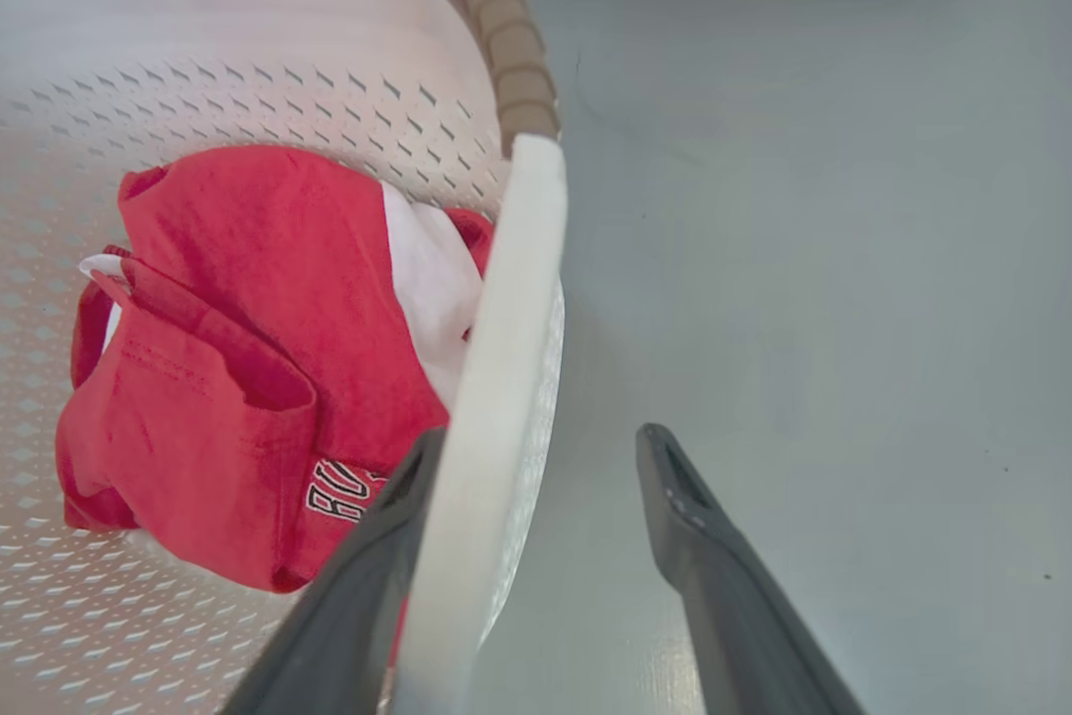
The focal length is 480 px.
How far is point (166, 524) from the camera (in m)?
0.184
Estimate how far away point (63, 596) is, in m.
0.209
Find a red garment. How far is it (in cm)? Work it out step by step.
Position in the image: (254, 400)
Endpoints: (196, 562), (330, 162)
Span in pixels = √((330 − 196)² + (562 − 162)²) = 422 px
True span ≈ 16.0 cm
Distance = focal length × true span ÷ span in pixels = 480 × 16.0 ÷ 422 = 18.2 cm
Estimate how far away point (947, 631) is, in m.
0.194
